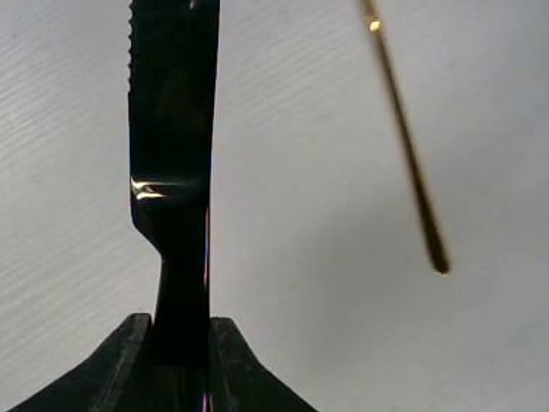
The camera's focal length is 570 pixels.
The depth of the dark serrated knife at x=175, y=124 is twelve centimetres.
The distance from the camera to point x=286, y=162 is twenty-nine centimetres.
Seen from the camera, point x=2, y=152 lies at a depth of twenty-six centimetres.
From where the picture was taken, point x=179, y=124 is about twelve centimetres away.
